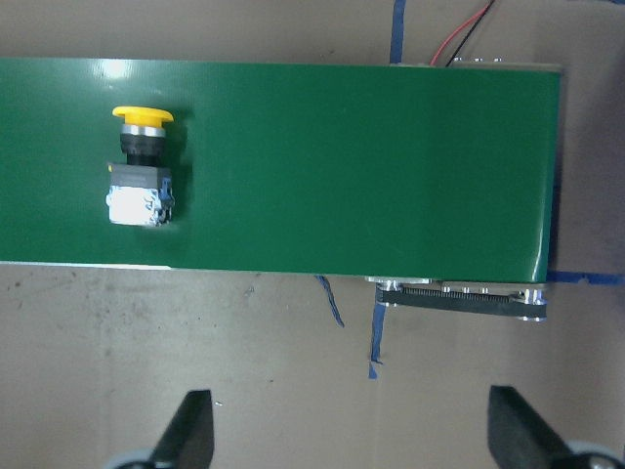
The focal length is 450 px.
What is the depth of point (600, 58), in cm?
38.7
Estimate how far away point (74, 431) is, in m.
0.424
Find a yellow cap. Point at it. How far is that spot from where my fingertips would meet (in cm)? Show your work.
Where the fingertips would meet: pixel (347, 398), depth: about 16.0 cm
Yellow cap: pixel (138, 116), depth: about 31.5 cm
Ahead = object depth - fingertip depth = 31.5 - 16.0 = 15.5 cm
Right of the fingertips: about -13.4 cm
Down from the fingertips: about -13.9 cm
Straight-line distance = sqrt(ahead^2 + right^2 + down^2) = sqrt(15.5^2 + (-13.4)^2 + (-13.9)^2) = 24.8 cm
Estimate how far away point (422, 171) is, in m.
0.330
